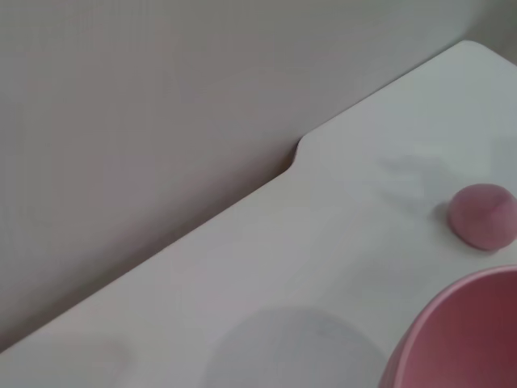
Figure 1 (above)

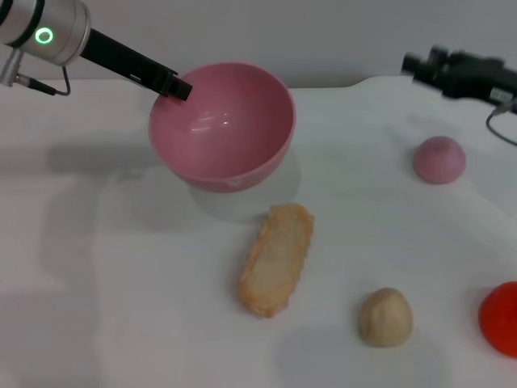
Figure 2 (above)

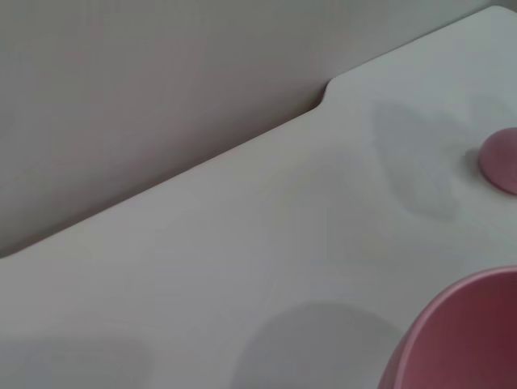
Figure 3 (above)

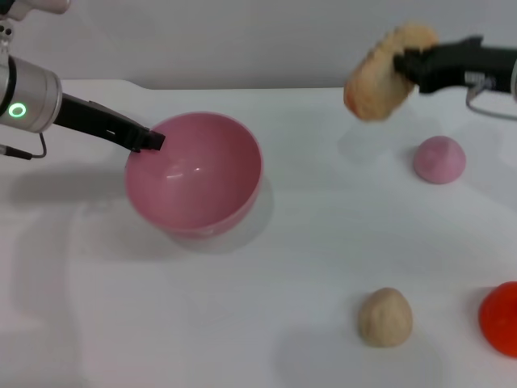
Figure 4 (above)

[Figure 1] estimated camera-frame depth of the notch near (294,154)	21.6 in
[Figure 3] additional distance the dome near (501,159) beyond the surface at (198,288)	4.5 in
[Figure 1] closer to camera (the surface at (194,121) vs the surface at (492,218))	The surface at (194,121)
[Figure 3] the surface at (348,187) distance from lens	16.9 in
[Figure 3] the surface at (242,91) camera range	16.7 in
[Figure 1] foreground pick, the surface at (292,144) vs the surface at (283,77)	The surface at (283,77)
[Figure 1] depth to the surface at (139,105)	12.2 in
